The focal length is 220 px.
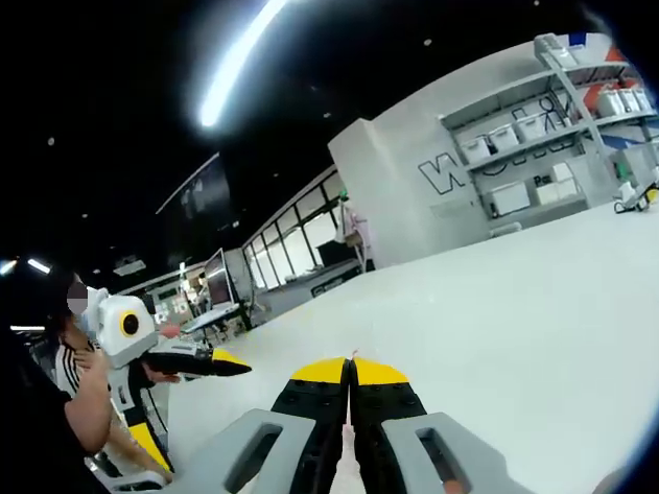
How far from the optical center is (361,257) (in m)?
3.02

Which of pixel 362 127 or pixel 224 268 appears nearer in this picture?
pixel 224 268

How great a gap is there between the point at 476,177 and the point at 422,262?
1890mm

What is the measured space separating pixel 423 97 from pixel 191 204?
2.86 metres

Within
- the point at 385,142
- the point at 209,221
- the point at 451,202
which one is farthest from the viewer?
the point at 385,142

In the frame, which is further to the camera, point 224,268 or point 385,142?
point 385,142

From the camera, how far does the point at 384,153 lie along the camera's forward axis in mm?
2642

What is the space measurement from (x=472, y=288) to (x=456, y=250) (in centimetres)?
59.4

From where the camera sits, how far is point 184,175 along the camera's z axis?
2.60 meters

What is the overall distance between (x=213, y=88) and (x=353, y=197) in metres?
2.25

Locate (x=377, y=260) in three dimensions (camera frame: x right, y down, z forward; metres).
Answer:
(0.659, 0.185, 2.972)

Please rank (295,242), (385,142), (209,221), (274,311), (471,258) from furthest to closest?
(295,242) > (274,311) > (385,142) > (209,221) > (471,258)

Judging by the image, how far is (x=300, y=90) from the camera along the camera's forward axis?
2.05 metres

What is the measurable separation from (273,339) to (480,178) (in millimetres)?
2628

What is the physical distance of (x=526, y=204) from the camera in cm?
149.5

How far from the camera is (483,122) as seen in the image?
1.81 m

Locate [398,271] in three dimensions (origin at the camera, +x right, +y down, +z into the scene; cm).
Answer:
(33.8, 11.7, 104.2)

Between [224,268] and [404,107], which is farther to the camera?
[404,107]

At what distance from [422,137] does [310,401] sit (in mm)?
2976

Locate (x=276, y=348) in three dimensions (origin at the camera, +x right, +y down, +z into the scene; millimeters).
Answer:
(-149, 274, 545)

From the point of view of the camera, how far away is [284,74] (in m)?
1.73

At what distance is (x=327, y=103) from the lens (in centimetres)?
243.1

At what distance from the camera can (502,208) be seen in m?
1.67
